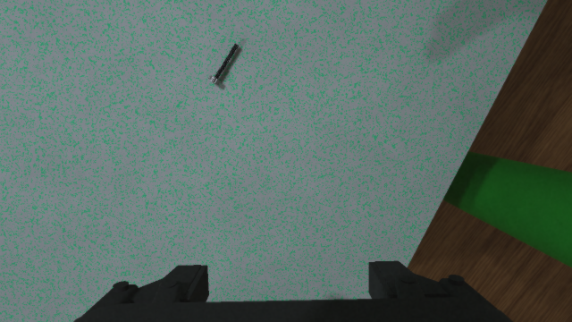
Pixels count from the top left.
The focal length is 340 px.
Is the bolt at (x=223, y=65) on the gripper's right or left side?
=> Left
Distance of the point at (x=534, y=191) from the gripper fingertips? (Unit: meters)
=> About 0.336 meters
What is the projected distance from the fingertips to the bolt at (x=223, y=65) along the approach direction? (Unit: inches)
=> About 5.4 inches
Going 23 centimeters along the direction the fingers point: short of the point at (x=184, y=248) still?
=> Nope
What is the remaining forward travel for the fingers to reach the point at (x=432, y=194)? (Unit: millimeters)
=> About 151 millimeters
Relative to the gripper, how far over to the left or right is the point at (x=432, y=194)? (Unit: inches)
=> Right: 4.7 inches
